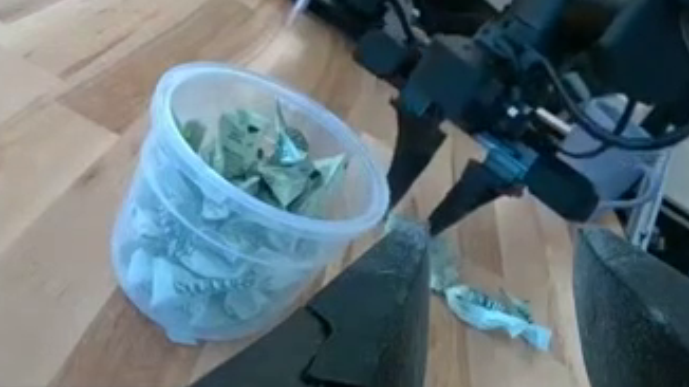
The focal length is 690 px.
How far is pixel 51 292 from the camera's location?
29.6 cm

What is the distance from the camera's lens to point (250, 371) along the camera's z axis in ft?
0.215

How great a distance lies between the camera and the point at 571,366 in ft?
1.453

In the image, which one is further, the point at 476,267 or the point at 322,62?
the point at 322,62

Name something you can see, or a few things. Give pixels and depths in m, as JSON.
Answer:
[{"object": "cup", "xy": [244, 220], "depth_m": 0.257}]

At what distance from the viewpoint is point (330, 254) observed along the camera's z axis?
28.6 centimetres

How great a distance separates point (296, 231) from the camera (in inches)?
10.25

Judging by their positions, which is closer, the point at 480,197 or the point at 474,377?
the point at 474,377

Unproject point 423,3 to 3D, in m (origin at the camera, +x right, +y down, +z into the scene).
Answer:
(0.088, -0.212, 0.746)

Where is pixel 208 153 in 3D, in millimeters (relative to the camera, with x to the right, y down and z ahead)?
(-56, -17, 297)

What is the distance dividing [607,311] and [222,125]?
0.227 meters

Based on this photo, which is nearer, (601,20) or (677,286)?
(677,286)

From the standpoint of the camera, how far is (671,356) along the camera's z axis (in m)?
0.072

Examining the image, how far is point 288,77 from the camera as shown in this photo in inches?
22.17

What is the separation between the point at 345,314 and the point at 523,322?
1.274ft

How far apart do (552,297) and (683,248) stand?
17.04 inches

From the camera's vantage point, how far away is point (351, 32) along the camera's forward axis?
724mm

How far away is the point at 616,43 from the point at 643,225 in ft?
1.458
